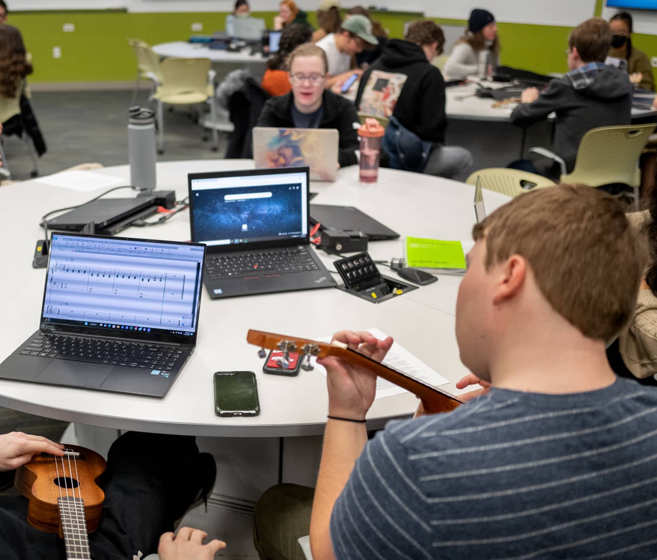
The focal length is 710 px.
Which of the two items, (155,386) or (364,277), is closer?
(155,386)

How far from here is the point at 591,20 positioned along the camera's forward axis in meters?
4.54

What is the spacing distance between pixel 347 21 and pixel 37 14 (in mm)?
5024

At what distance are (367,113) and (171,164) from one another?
4.87 feet

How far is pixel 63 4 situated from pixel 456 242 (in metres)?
8.47

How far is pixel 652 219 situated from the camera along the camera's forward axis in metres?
2.14

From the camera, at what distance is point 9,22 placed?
345 inches

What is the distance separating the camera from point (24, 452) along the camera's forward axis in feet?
4.70

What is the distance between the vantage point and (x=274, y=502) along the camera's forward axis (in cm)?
155

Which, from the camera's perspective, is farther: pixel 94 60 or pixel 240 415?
pixel 94 60

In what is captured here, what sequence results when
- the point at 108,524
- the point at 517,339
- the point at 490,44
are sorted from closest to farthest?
the point at 517,339 < the point at 108,524 < the point at 490,44

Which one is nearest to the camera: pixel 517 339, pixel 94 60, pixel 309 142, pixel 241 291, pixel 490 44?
pixel 517 339

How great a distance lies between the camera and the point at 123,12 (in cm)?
939

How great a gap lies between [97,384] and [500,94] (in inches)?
173

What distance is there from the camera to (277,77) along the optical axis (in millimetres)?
4798

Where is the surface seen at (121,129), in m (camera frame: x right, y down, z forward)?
(-2.15, -1.56, 7.36)

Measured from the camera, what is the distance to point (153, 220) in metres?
2.59

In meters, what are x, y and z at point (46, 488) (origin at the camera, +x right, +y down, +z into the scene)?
(-0.56, 0.41, 1.37)

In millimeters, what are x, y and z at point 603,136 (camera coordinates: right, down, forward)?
(1524, -795, 4059)

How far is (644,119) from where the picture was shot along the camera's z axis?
5195 mm

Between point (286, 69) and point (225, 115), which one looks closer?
point (286, 69)

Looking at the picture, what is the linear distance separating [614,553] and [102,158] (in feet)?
19.8

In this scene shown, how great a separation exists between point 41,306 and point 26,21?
8.39 metres
